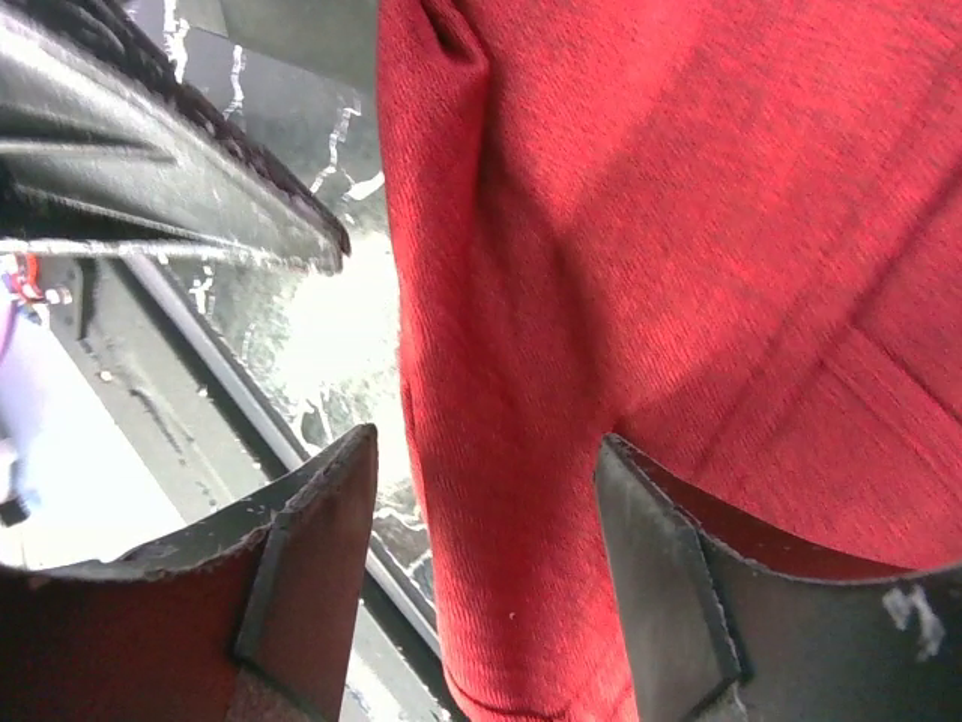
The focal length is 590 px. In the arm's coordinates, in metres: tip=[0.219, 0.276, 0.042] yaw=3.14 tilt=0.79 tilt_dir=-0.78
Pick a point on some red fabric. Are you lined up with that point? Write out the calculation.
Red fabric: at (677, 214)
Where the gripper would land, going straight down: (500, 431)
Error right in the picture ≈ 0.037 m
Error up in the picture ≈ 0.056 m
Picture right, in the arm's axes = (cos(yaw), sin(yaw)) = (cos(3.14), sin(3.14)) = (-1.000, 0.002)
Picture up, in the arm's axes = (-sin(yaw), cos(yaw)) = (-0.002, -1.000)
Move = error right · picture right + error up · picture up = 0.037 · (-1.000, 0.002) + 0.056 · (-0.002, -1.000) = (-0.037, -0.056) m
Goal = tip + move = (0.219, 0.276) + (-0.037, -0.056) = (0.182, 0.220) m
Length of the move = √((-0.037)² + (-0.056)²) = 0.067 m
Lined up (within 0.02 m)? 0.067 ≥ 0.02, so no
